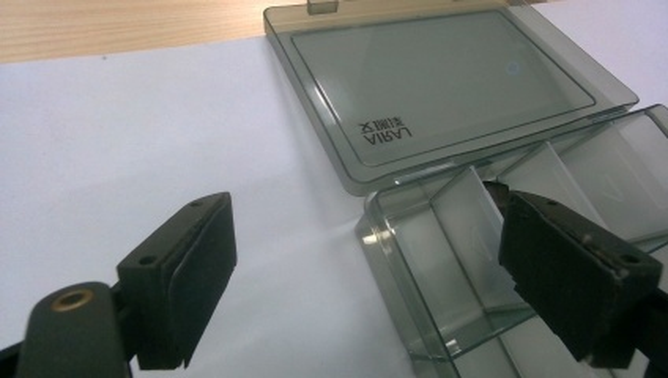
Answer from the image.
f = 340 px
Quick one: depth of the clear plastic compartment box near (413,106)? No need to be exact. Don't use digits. twenty-one centimetres
